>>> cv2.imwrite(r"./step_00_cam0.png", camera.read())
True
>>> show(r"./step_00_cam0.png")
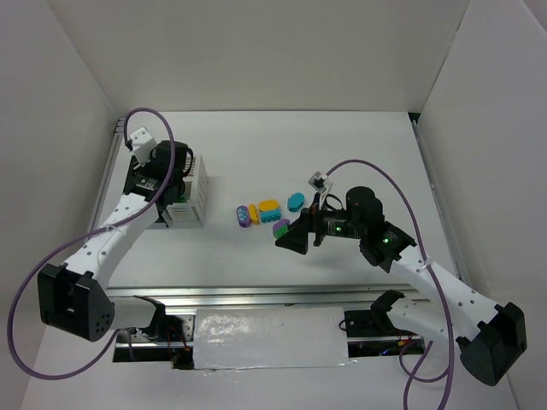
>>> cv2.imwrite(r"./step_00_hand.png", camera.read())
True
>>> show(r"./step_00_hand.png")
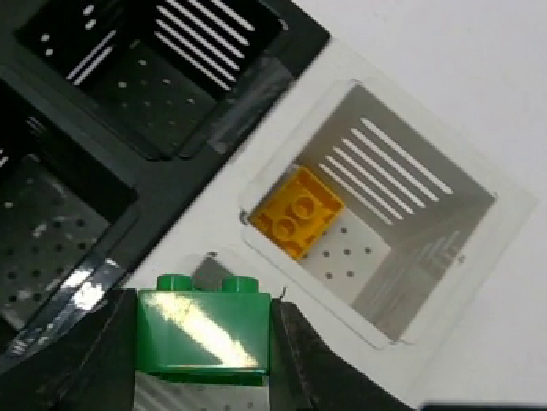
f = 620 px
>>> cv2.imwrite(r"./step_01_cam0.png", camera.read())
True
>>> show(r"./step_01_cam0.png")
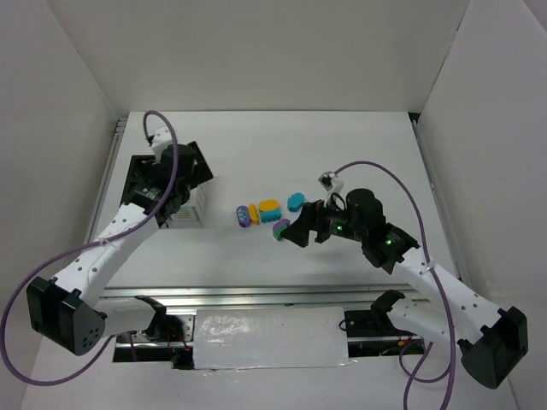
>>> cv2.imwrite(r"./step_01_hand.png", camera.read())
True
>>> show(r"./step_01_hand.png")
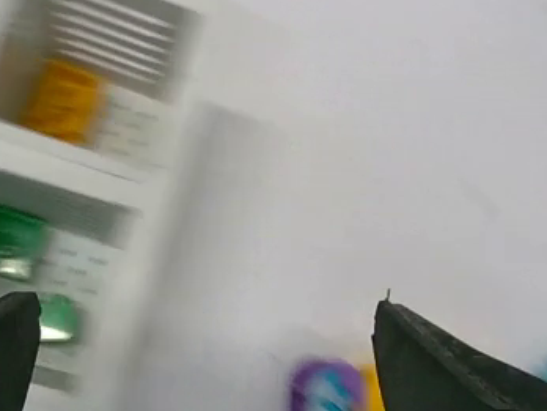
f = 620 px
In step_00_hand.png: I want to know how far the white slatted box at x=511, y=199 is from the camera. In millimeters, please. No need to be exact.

256

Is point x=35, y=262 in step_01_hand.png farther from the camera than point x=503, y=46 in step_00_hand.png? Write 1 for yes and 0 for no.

0

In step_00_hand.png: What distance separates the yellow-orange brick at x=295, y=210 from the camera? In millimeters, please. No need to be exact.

326

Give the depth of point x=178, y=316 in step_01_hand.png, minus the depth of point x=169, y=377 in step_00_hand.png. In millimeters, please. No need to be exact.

219

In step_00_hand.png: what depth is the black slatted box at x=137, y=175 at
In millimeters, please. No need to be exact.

225

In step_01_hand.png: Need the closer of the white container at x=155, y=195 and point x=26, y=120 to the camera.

white container at x=155, y=195

